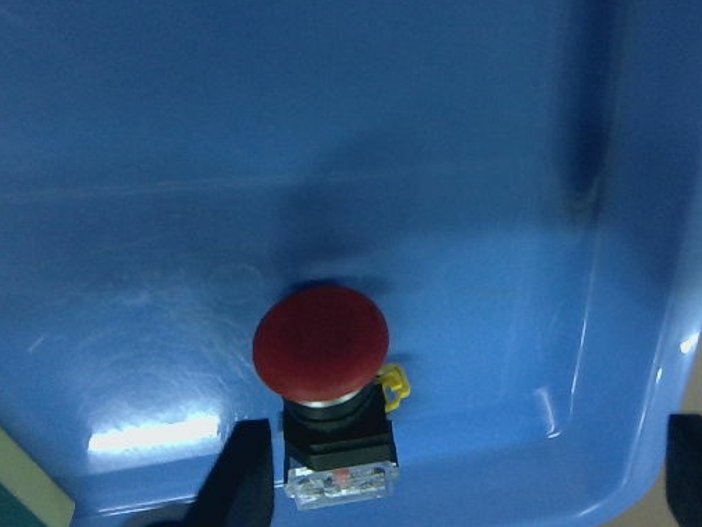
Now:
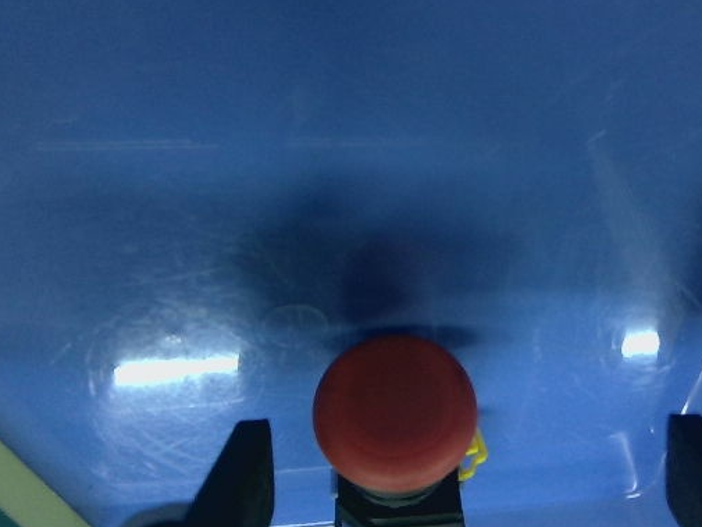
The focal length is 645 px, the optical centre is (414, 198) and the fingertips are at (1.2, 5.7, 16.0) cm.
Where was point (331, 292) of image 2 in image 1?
[263, 250]
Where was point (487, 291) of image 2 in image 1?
[392, 238]
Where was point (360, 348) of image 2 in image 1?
[292, 297]
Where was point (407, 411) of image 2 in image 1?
[330, 340]
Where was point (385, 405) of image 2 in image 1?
[312, 336]
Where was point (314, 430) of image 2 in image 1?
[255, 362]
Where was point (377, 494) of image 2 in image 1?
[310, 414]
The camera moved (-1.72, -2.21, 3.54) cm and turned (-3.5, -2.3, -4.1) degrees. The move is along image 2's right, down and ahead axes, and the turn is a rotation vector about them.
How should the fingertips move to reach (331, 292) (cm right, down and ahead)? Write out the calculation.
Same point in image 1: (263, 250)
Lens distortion: small
With the camera's turn undone = (263, 250) rotated by (3.5, 2.3, 4.1) degrees = (289, 200)
Disparity in y = 200 - 292 = -92 px
Pixels from centre = 200 - 198 = 2 px
Depth = (focal length * move down - pixels from centre * move ahead) / disparity = (645 * (-2.21) - 2 * 3.54) / (-92) = (-1425.45 - 7.08) / (-92) = -1432.53 / (-92) = 15.6 cm
Right of the camera = (x - centre x) * depth / focal length = (331 - 414) * 15.6 / 645 = -2.0 cm
Down from the camera = (y - centre y) * depth / focal length = (292 - 198) * 15.6 / 645 = 2.3 cm
Offset = (right, down, depth) - fingertips = (-2.0, 2.3, 15.6) - (1.2, 5.7, 16.0) = (-3.2, -3.4, -0.4) cm
Would closing now pinch that exact spot? no
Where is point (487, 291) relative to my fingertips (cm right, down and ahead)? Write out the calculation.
Same point in image 1: (392, 238)
Lens distortion: small
With the camera's turn undone = (392, 238) rotated by (3.5, 2.3, 4.1) degrees = (417, 198)
Disparity in y = 198 - 291 = -93 px
Pixels from centre = 198 - 198 = 0 px
Depth = (focal length * move down - pixels from centre * move ahead) / disparity = (645 * (-2.21) - 0 * 3.54) / (-93) = (-1425.45 - 0) / (-93) = -1425.45 / (-93) = 15.3 cm
Right of the camera = (x - centre x) * depth / focal length = (487 - 414) * 15.3 / 645 = 1.7 cm
Down from the camera = (y - centre y) * depth / focal length = (291 - 198) * 15.3 / 645 = 2.2 cm
Offset = (right, down, depth) - fingertips = (1.7, 2.2, 15.3) - (1.2, 5.7, 16.0) = (0.5, -3.5, -0.7) cm
Would closing now pinch that exact spot? no
